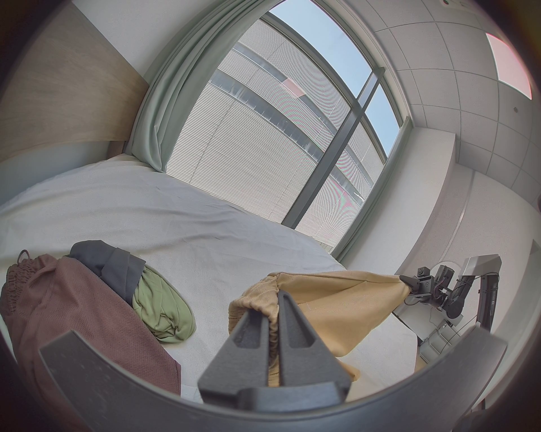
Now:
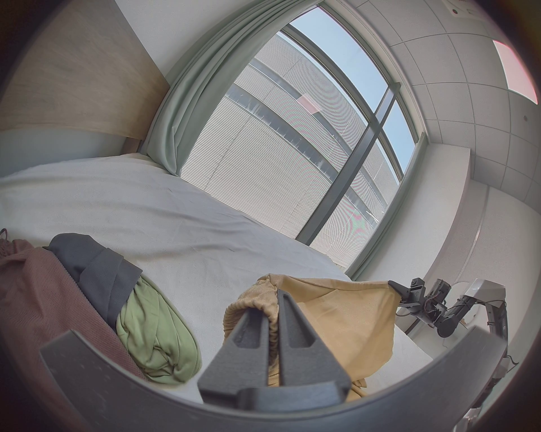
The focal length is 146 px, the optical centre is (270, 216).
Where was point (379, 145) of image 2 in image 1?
[362, 128]
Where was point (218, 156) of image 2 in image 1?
[202, 147]
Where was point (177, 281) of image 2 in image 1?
[173, 267]
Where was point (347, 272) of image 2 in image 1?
[334, 252]
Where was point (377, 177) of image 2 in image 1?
[365, 159]
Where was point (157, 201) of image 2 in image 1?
[149, 200]
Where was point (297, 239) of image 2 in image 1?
[284, 222]
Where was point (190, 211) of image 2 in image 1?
[179, 205]
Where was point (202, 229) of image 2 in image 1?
[191, 221]
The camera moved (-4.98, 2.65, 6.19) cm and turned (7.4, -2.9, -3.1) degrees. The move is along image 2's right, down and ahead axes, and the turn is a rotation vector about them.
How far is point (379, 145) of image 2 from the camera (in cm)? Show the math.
In image 1: (362, 128)
Lens distortion: too large to triangulate
Depth ≈ 144.0 cm
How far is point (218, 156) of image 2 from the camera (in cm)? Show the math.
In image 1: (202, 147)
Lens distortion: too large to triangulate
Depth ≈ 99.0 cm
